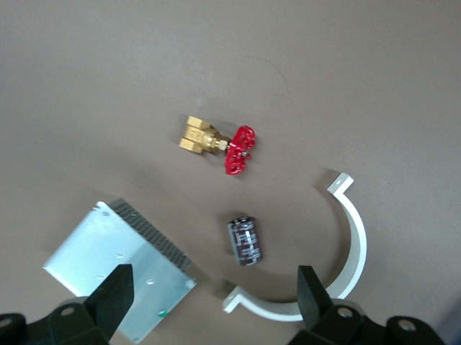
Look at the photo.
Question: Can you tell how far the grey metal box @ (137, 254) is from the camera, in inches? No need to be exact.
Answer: About 11 in.

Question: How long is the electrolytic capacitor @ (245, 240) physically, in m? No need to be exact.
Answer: About 0.05 m.

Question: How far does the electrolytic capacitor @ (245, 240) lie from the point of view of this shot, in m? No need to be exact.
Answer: About 0.30 m.

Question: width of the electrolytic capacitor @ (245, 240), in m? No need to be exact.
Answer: About 0.03 m.

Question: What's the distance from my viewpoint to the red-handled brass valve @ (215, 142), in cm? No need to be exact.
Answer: About 28 cm.

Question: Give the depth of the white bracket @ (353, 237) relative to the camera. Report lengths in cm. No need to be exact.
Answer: About 31 cm.

